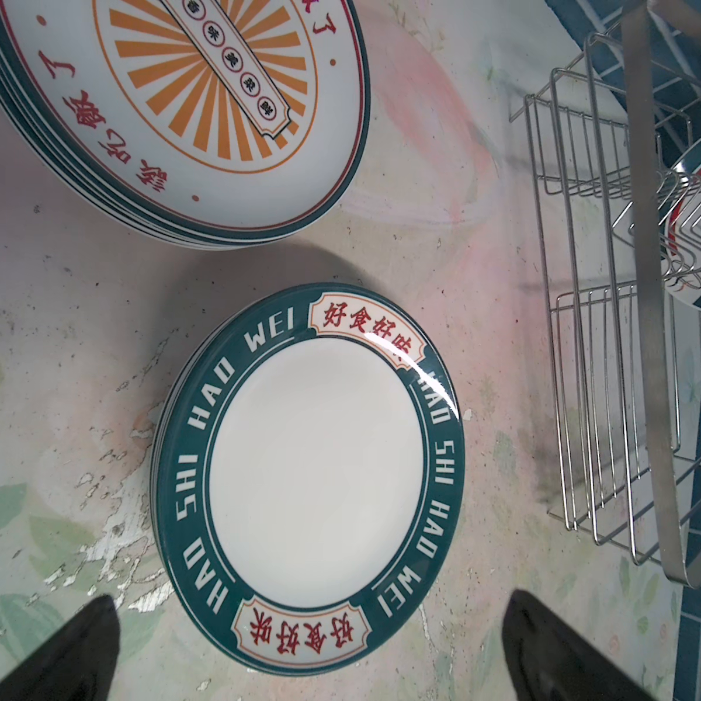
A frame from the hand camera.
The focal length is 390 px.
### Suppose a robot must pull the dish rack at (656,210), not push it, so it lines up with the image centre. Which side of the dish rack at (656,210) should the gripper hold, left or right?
left

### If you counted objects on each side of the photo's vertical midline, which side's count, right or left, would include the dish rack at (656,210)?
right

